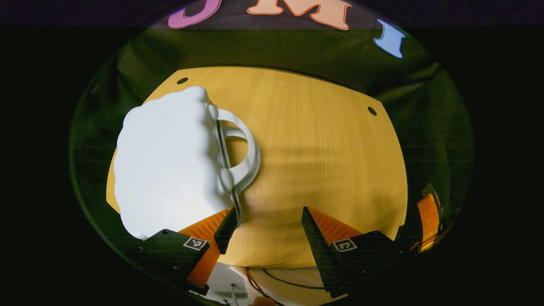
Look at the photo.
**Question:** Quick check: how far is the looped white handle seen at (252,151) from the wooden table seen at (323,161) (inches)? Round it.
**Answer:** 8 inches

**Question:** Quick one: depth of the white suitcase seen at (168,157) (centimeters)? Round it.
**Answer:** 16 centimeters

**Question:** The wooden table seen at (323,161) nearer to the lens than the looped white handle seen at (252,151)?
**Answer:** no

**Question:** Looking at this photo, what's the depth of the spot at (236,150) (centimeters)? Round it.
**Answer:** 31 centimeters

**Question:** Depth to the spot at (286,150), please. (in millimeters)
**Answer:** 339 millimeters

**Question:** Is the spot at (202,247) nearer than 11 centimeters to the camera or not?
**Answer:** yes

